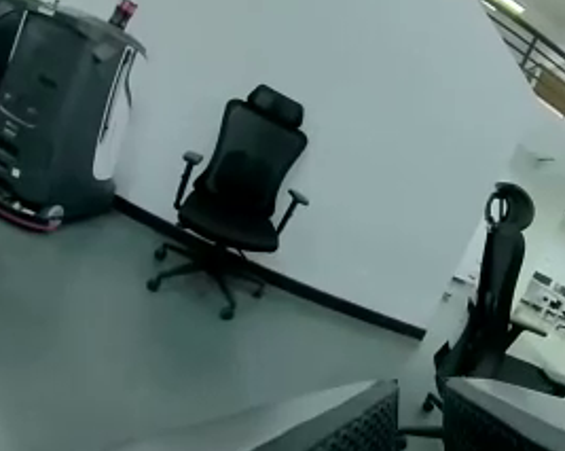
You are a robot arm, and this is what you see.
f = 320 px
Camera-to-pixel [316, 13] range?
Roughly 1.92 metres.
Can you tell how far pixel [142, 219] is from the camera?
That's 2.38 metres.
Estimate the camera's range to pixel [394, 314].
That's 2.27 metres.
